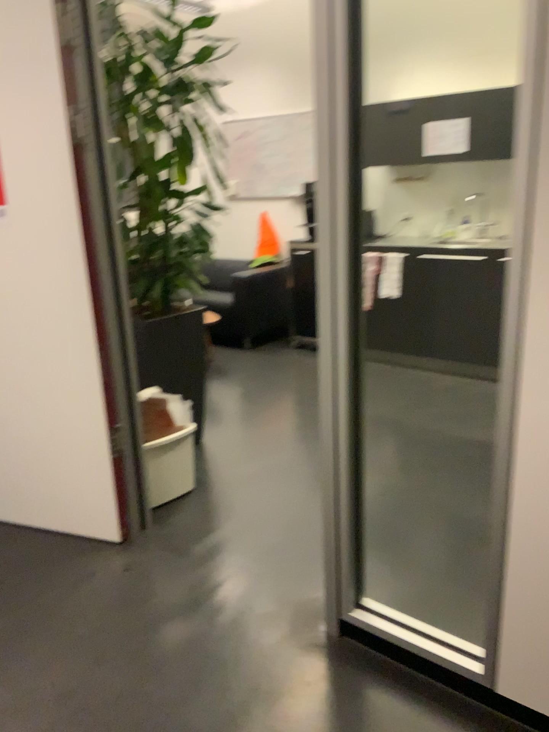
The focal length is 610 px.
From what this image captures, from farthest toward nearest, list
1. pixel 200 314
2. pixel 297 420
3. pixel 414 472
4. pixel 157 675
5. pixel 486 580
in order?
1. pixel 297 420
2. pixel 200 314
3. pixel 414 472
4. pixel 486 580
5. pixel 157 675

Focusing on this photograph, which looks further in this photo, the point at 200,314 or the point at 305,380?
the point at 305,380

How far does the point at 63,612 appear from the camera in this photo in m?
2.03

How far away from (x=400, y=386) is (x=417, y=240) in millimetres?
1417

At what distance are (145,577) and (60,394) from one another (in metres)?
0.75

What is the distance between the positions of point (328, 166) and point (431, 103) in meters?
3.02

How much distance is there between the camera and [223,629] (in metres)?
1.91

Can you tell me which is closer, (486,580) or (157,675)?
(157,675)

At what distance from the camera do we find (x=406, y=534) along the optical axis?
2.39m

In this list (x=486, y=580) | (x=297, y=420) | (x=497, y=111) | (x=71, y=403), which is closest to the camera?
(x=486, y=580)

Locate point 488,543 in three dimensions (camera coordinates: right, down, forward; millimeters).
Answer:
(573, 493, 1626)

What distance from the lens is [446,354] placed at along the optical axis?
433 cm

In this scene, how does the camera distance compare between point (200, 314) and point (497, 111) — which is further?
point (497, 111)

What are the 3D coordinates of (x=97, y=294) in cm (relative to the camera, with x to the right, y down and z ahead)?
(-63, -23, 218)

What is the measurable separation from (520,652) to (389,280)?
3.24 meters

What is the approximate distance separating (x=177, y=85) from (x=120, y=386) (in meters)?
1.44

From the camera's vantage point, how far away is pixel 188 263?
9.95 feet

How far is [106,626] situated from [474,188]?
388 centimetres

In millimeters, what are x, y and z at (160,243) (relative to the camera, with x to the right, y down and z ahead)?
(-550, -559, 2975)

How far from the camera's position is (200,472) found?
300 centimetres

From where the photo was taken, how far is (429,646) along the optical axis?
5.51 ft

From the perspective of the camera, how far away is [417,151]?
4.35 m

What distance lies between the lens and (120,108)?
2842 mm
